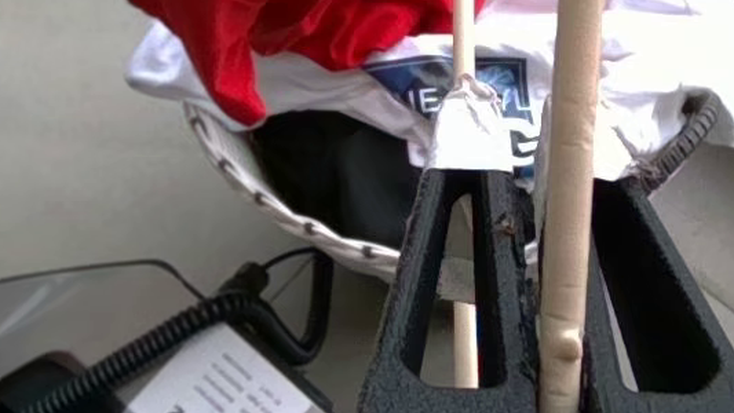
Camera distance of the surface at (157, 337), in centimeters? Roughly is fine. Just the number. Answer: 66
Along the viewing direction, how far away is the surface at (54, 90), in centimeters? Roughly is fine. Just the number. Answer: 106
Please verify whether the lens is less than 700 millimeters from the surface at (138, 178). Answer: No.
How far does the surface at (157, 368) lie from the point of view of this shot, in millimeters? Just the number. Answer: 674
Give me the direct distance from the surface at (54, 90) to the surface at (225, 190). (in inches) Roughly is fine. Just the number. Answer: 10
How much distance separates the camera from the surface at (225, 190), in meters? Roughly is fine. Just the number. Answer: 1.00
